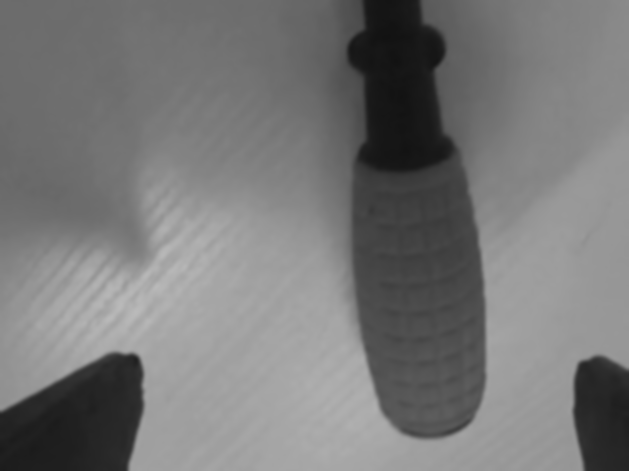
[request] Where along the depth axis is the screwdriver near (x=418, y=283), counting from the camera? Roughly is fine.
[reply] Around 0.15 metres.
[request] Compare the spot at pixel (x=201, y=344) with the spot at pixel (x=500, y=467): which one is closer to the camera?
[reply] The spot at pixel (x=201, y=344), I think.
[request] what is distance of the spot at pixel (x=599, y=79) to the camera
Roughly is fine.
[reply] The depth is 0.16 metres.
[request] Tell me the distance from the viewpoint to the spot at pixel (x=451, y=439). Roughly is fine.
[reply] About 0.20 metres from the camera.
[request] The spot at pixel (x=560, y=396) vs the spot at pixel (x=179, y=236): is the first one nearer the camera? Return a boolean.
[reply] false
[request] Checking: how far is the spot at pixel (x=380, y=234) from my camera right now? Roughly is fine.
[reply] It's 0.15 metres away.
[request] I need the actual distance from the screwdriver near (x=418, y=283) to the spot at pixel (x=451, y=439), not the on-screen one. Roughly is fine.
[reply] Estimated: 0.07 metres.
